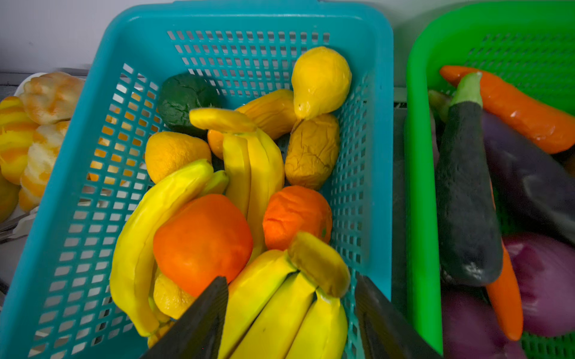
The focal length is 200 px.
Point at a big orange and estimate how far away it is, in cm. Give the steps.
Pixel: (202, 242)
Edge pixels: (175, 214), (235, 278)
Span in the image = sqrt((235 - 175)^2 + (278 - 214)^2) = 88 px
Actual span: about 6.7 cm
Distance from the camera = focal length * actual span / span in the image = 200 * 6.7 / 88 = 15.2 cm
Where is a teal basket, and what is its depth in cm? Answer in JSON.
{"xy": [249, 18], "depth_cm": 18.3}
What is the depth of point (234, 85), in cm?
25.0
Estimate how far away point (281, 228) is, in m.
0.170
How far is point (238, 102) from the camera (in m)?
0.271
